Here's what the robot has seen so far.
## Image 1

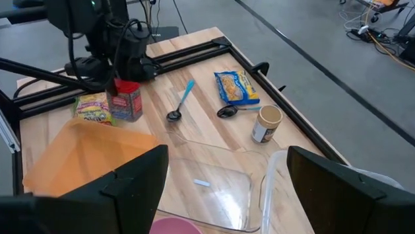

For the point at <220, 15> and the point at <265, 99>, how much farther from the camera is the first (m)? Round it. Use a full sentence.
Along the optical axis, the point at <220, 15> lies beyond the point at <265, 99> by 2.0 m.
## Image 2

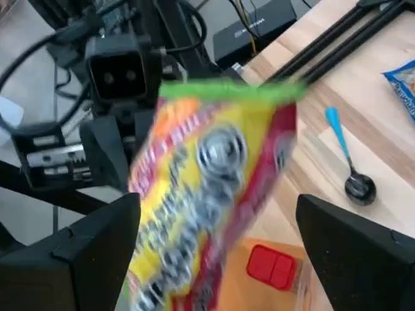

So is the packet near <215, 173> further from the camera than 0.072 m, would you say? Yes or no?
Yes
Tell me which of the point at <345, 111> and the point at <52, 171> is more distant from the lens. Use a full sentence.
Between the point at <345, 111> and the point at <52, 171>, the more distant from the lens is the point at <345, 111>.
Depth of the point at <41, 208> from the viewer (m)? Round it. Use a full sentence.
In camera coordinates, the point at <41, 208> has a depth of 2.7 m.
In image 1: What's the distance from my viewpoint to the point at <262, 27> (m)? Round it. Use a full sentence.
Relative to the camera, the point at <262, 27> sits at a depth of 2.6 m.
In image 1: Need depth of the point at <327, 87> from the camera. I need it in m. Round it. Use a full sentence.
The point at <327, 87> is at a depth of 2.1 m.
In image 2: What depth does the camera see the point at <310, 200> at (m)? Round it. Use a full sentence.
Seen from the camera, the point at <310, 200> lies at a depth of 0.1 m.
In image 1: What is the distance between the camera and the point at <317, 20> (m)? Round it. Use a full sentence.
The distance between the lens and the point at <317, 20> is 2.8 m.
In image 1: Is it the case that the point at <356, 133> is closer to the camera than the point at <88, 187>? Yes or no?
No
